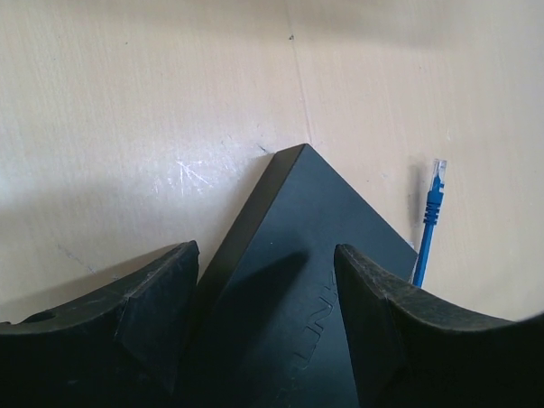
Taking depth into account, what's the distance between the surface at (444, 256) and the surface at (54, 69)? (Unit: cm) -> approximately 25.2 cm
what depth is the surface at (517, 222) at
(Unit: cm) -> approximately 31.9 cm
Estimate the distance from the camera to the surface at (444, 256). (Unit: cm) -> approximately 25.1 cm
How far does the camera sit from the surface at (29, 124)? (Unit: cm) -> approximately 12.1 cm
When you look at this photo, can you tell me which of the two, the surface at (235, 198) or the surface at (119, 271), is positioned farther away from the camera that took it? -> the surface at (235, 198)
